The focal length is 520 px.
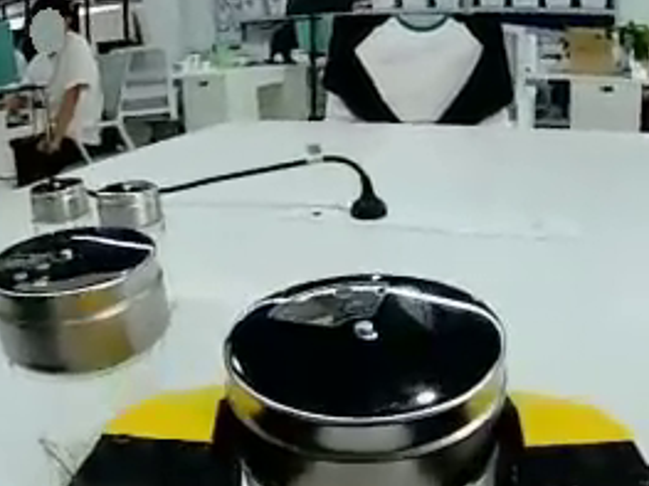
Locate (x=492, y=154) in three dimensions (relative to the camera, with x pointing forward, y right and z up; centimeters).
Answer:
(77.2, 26.1, 13.5)

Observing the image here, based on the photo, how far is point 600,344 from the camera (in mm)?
278

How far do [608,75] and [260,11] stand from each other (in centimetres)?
417.1

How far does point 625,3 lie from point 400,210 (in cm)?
472.7

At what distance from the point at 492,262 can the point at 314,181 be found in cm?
31.4

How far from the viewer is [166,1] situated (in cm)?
549.0

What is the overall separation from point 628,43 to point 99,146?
9.769 ft

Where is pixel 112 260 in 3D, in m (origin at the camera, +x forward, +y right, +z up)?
(0.134, -0.058, -0.006)

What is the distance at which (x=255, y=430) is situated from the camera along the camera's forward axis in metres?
0.09

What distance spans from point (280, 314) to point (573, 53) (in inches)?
116.10

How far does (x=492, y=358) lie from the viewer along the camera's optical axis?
88mm

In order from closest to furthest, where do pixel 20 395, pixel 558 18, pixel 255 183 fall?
pixel 20 395
pixel 255 183
pixel 558 18

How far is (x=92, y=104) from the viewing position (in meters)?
2.22

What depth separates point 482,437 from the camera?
86 millimetres

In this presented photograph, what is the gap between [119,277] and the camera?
0.12 metres

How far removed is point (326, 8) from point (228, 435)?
3.99 metres

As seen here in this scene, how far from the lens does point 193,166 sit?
30.70 inches

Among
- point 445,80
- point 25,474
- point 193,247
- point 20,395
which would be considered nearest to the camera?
point 25,474

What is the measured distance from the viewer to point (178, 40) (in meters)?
5.68

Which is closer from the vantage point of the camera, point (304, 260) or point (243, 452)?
point (243, 452)

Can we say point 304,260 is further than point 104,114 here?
No

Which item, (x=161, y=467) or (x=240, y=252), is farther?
(x=240, y=252)

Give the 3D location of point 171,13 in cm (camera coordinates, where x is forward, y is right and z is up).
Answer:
(552.7, -186.1, 263.7)
